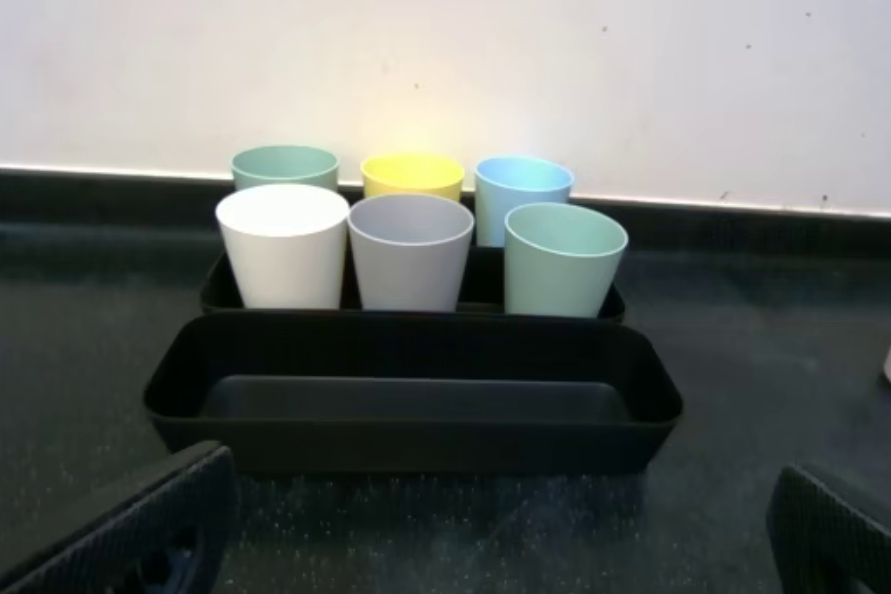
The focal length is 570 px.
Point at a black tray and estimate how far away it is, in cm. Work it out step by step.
Position in the image: (408, 448)
Edge pixels: (145, 392), (677, 392)
Size in pixels = 677 - 145 = 532 px
Physical size ~ 26.3 cm
Distance from the camera = focal length * physical size / size in pixels = 570 * 26.3 / 532 = 28.2 cm
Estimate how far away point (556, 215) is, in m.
0.379
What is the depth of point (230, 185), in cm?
47.9
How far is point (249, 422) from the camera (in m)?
0.251
